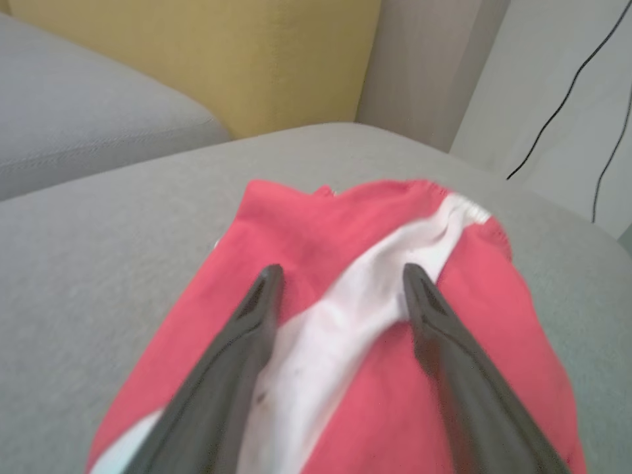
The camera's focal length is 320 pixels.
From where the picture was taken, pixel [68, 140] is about 41.7 cm away.
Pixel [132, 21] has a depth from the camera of 60.3 cm.
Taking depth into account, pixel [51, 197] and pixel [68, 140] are 19.8 cm apart.
